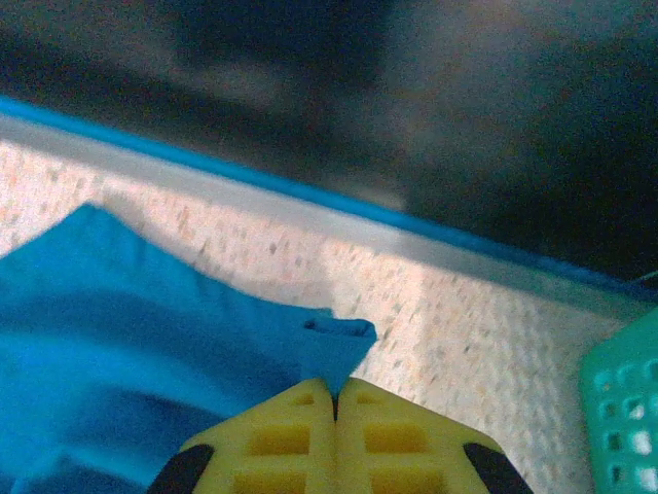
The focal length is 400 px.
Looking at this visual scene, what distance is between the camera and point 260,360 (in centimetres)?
14.2

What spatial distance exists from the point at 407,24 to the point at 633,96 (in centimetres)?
7.4

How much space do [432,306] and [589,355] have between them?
70 millimetres

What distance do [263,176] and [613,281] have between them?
0.188 m

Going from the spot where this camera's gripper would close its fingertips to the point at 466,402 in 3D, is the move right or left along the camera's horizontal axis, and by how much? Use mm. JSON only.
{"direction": "right", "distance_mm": 52}

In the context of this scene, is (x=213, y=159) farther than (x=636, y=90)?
Yes

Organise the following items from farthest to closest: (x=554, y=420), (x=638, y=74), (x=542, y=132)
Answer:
(x=554, y=420), (x=542, y=132), (x=638, y=74)

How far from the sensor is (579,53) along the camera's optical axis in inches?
4.48

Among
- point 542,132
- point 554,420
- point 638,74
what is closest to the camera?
point 638,74

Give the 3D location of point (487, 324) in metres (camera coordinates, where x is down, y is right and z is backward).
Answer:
(0.032, 0.068, -0.174)

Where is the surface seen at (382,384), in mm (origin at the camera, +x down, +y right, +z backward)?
(51, 20, -153)

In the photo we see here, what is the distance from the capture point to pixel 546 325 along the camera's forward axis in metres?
0.181

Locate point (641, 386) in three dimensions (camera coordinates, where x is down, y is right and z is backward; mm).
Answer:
(46, 105, -135)

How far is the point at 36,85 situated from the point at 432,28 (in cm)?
15.8

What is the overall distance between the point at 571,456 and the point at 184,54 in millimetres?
212

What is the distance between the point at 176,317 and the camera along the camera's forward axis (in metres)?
0.142

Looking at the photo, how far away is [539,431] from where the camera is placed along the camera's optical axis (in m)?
0.161

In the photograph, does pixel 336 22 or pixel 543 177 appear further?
pixel 543 177

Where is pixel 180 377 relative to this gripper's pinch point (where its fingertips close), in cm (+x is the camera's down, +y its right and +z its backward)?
(0.7, -5.1, -3.9)

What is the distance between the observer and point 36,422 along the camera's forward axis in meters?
0.121

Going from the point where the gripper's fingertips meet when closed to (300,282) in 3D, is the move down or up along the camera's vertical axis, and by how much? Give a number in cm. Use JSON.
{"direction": "up", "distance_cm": 2.2}

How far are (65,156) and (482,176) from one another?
0.553 feet

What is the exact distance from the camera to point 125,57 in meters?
0.144

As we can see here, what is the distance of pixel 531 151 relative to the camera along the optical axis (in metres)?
0.151

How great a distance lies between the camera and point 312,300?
0.159 m

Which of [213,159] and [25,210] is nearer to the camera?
[25,210]

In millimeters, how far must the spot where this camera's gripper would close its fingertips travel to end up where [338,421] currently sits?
23
